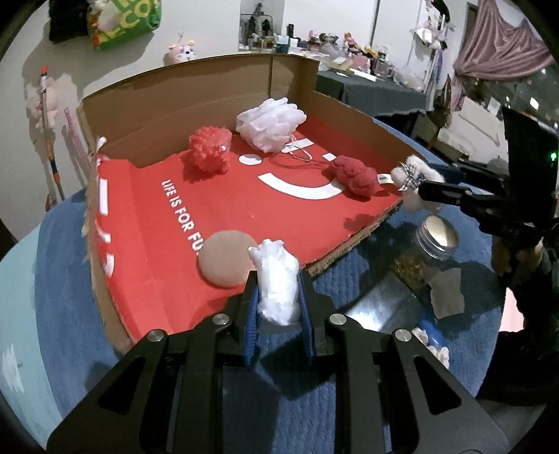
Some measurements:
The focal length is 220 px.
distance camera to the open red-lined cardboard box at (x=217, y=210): 8.8 inches
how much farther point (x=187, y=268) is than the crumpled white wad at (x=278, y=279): 2.9 inches
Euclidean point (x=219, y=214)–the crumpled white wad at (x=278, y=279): 5.4 inches
